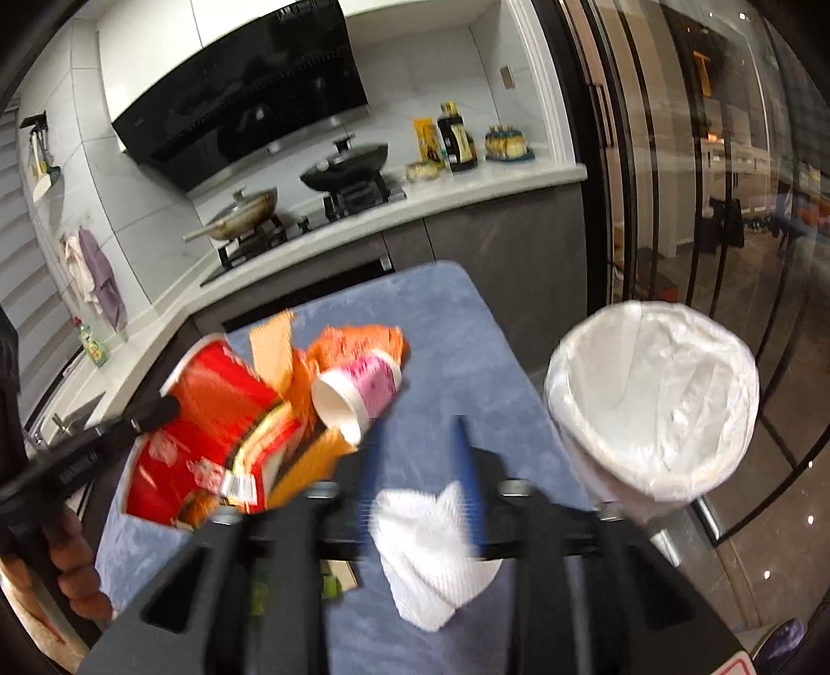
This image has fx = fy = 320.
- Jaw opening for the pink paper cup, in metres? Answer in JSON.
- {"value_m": 0.068}
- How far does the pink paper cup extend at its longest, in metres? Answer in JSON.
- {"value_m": 0.099}
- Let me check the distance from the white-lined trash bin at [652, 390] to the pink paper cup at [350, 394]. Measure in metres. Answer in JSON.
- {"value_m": 0.423}
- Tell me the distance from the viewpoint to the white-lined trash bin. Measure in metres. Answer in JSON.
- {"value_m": 0.383}
